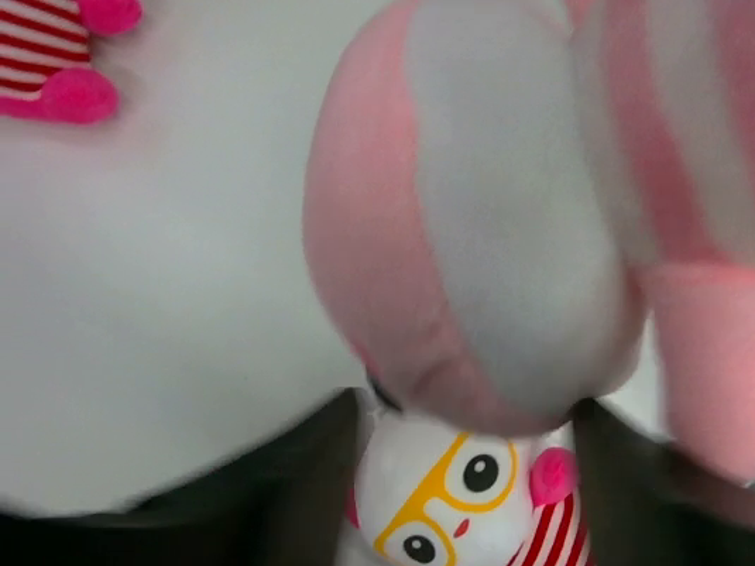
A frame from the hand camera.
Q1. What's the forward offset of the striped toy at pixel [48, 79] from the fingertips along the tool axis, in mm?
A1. 260

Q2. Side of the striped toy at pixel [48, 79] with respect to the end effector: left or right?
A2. left

